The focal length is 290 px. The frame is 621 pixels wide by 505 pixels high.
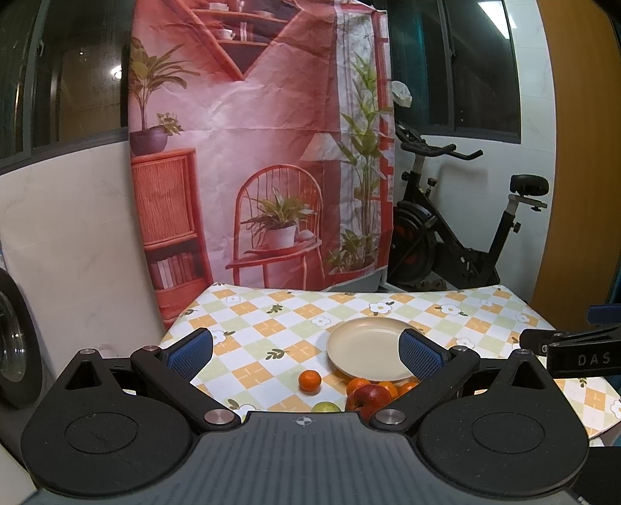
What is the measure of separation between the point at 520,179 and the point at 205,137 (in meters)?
1.231

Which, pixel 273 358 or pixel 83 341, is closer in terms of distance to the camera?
pixel 273 358

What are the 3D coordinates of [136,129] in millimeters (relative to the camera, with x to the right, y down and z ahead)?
(-515, -407, 713)

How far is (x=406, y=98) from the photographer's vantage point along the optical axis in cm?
164.8

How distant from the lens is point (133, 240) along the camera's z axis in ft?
3.450

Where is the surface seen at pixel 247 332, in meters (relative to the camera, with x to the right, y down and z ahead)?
(-0.122, 0.149, 0.602)

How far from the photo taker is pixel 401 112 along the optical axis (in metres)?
1.774

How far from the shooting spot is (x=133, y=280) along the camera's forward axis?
42.86 inches

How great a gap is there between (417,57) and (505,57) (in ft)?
2.400

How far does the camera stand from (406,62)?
1.695 m

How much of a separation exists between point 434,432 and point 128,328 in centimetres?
138.0

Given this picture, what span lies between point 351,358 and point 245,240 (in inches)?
27.14

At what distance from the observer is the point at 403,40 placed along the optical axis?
1.645 m

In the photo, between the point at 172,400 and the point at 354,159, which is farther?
the point at 354,159

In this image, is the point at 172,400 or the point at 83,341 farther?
the point at 83,341

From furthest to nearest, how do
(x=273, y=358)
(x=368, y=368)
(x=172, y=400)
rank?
(x=273, y=358) > (x=368, y=368) > (x=172, y=400)

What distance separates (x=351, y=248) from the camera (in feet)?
4.711

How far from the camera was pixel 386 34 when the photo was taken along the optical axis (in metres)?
1.171

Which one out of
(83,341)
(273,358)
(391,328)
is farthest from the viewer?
(83,341)

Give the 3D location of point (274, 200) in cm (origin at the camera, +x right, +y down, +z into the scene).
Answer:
(-11.5, -23.9, 109.7)

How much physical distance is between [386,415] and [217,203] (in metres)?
0.984

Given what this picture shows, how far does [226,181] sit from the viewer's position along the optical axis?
3.135ft

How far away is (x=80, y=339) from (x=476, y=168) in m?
2.235
